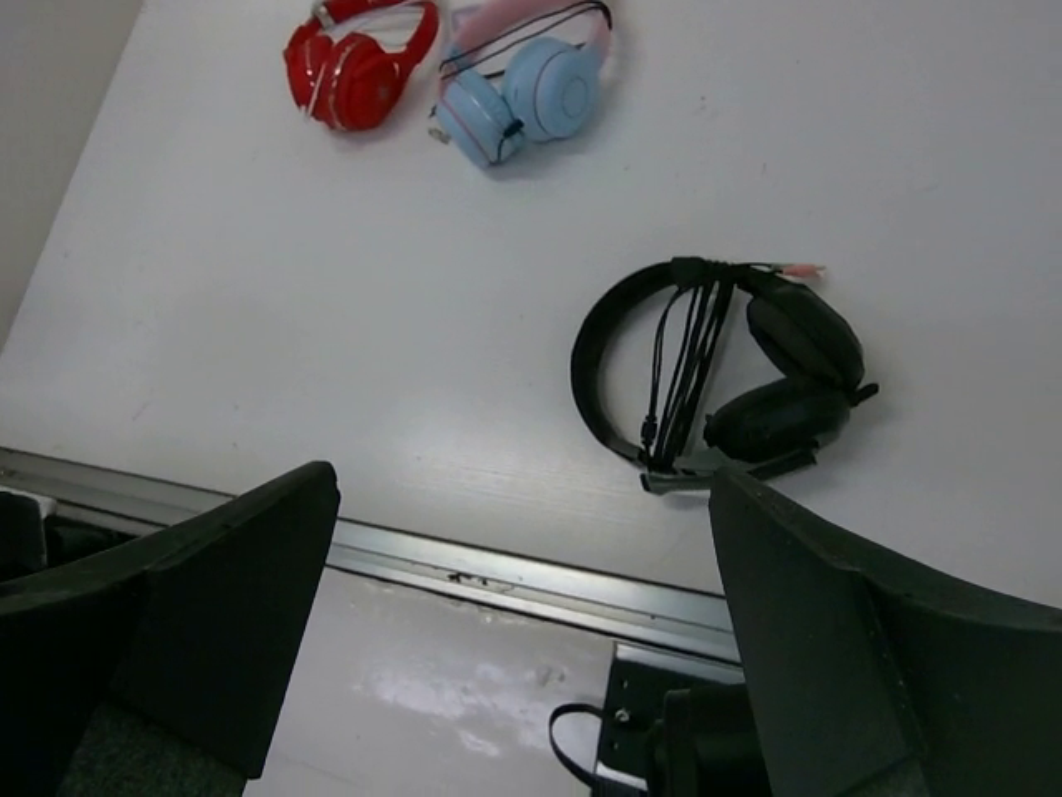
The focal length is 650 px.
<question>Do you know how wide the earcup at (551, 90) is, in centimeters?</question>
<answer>Around 8.6 cm, I'd say.</answer>
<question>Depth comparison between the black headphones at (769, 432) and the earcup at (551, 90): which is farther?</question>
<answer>That's the earcup.</answer>
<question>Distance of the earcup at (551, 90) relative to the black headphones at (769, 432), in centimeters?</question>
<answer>It's about 33.4 cm.</answer>
